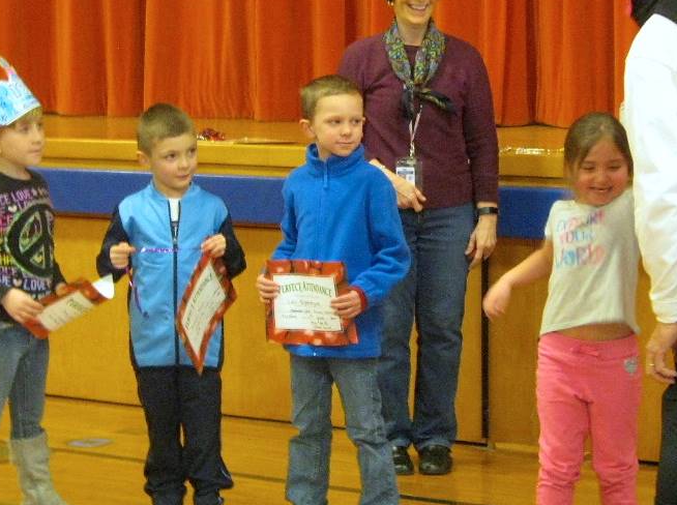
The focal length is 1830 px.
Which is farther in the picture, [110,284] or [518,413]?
[518,413]

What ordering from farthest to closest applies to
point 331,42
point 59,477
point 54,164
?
point 331,42 > point 54,164 > point 59,477

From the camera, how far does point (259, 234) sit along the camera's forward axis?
5669mm

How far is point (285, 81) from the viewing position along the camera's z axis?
24.4ft

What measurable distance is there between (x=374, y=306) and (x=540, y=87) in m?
2.86

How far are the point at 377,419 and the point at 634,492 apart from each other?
0.63 meters

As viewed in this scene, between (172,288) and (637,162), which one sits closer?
(637,162)

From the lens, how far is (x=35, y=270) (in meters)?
4.37

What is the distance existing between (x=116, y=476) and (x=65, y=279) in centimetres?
113

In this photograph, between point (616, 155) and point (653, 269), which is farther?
point (616, 155)

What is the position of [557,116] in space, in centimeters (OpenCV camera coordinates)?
(81, -51, 678)

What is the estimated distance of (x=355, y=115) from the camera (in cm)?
415

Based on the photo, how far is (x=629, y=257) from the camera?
393 cm

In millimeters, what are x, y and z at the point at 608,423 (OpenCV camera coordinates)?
(580, 369, 3938)

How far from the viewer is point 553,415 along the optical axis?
3.97 metres

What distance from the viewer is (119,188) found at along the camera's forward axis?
19.2 ft

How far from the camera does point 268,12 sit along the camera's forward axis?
7425mm

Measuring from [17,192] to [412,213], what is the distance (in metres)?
1.16

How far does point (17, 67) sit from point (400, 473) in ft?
12.9

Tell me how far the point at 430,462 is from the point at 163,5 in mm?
3326

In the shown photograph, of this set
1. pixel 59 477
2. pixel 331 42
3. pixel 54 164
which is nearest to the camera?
pixel 59 477

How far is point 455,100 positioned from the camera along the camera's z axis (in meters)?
5.00

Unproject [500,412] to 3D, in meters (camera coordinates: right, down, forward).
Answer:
(0.47, 0.47, 5.36)
